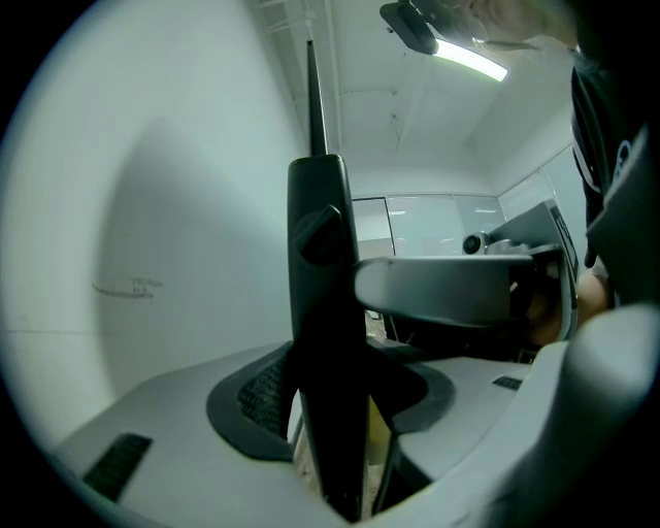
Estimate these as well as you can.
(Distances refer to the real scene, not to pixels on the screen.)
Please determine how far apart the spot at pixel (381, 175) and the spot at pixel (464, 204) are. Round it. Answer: 1.4 m
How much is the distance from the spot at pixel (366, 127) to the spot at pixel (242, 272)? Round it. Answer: 2.6 m
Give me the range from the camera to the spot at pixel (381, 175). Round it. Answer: 2.1 m
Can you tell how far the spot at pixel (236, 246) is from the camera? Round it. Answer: 0.5 m
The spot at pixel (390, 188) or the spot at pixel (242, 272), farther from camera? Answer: the spot at pixel (390, 188)
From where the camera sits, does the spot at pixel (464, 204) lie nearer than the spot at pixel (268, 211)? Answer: nope
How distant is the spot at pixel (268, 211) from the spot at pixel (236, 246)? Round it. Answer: 0.4 m
